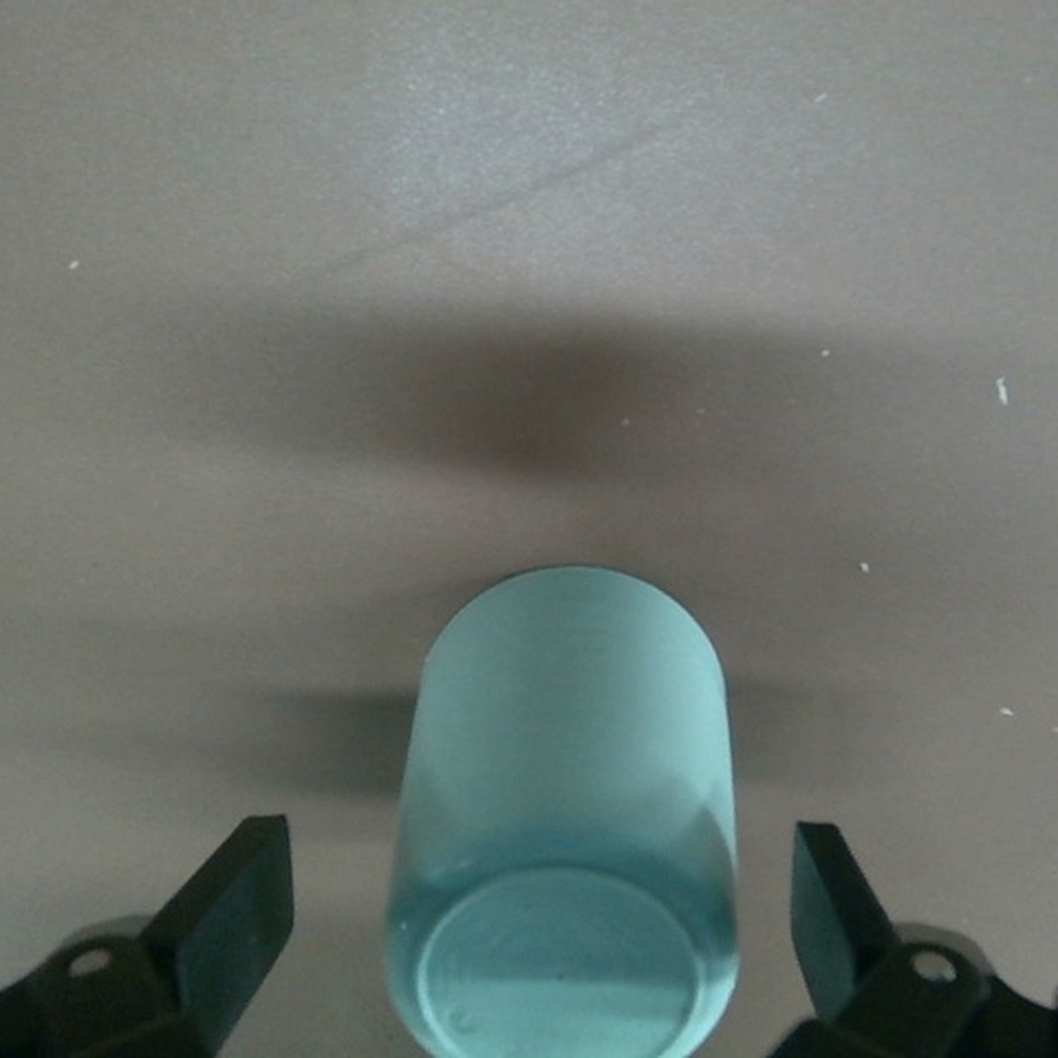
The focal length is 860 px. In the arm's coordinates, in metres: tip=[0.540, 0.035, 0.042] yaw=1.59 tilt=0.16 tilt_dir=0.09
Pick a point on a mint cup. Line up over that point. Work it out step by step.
Mint cup: at (560, 915)
Spot straight below the gripper: (551, 842)
Offset right in the image ≈ 0.003 m
Offset up in the image ≈ 0.014 m, after correcting for the viewing angle (in raw pixels, the point is below the landing spot)
Image right, in the arm's axes = (cos(yaw), sin(yaw)) = (cos(1.59), sin(1.59)) = (-0.019, 1.000)
Image up, in the arm's axes = (-sin(yaw), cos(yaw)) = (-1.000, -0.019)
Move = offset right × image right + offset up × image up = 0.003 × (-0.019, 1.000) + 0.014 × (-1.000, -0.019) = (-0.014, 0.003) m
New position = tip + move = (0.540, 0.035) + (-0.014, 0.003) = (0.526, 0.038) m
Length of the move = √((-0.014)² + 0.003²) = 0.014 m
Already lined up (within 0.02 m)? 0.014 < 0.02, so yes
